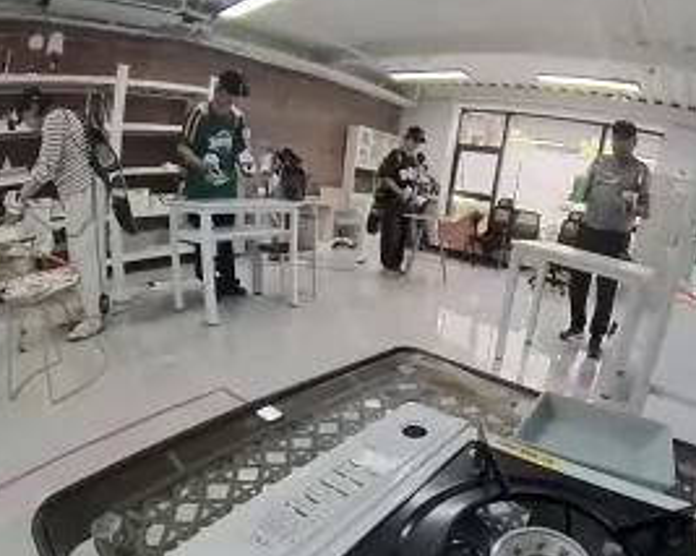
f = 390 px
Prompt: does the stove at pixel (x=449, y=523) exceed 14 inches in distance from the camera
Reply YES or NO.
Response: NO

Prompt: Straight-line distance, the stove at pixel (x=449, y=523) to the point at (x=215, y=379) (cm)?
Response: Approximately 207.7 centimeters.

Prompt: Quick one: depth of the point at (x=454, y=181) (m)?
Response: I'd say 5.476 meters.

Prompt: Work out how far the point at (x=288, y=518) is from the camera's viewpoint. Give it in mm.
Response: 242 millimeters or so.

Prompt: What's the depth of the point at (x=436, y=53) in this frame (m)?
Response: Roughly 4.557 meters from the viewpoint.

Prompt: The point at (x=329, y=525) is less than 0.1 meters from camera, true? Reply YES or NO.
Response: NO

